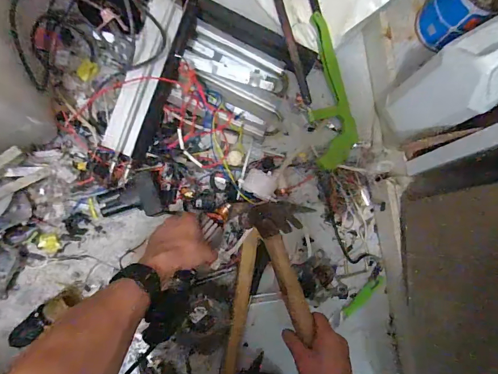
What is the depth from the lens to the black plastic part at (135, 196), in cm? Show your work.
Opposite edges: (95, 196), (164, 197)
Physical span across the line of sight ≈ 11.9 cm
Span in the image = √((164 - 95)² + (197 - 196)²) = 69 px
Focal length ≈ 340 px
Distance = focal length · physical span / span in the image = 340 · 11.9 / 69 = 58.6 cm
